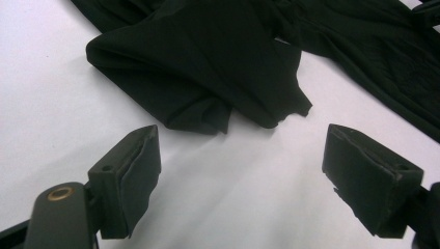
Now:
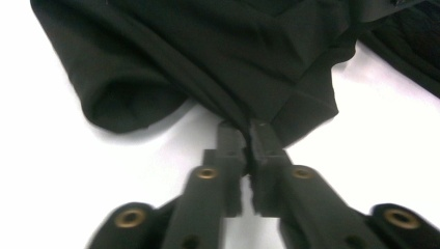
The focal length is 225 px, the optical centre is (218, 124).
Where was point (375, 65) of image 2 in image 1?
[369, 103]
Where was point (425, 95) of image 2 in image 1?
[413, 130]
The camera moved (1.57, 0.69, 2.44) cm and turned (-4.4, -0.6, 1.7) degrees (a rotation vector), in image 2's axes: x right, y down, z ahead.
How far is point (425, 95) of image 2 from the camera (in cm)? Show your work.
In image 1: (413, 130)
Lens distortion: small
With the camera's turn undone = (413, 130) rotated by (4.4, 0.6, -1.7) degrees = (417, 107)
Disparity in y = 107 - 95 = 12 px
Pixels from centre = 107 - 124 = -17 px
Depth = (focal length · move down - pixels from centre · move ahead) / disparity = (225 · 0.69 - (-17) · 2.44) / 12 = (155.25 - (-41.48)) / 12 = 196.73 / 12 = 16.4 cm
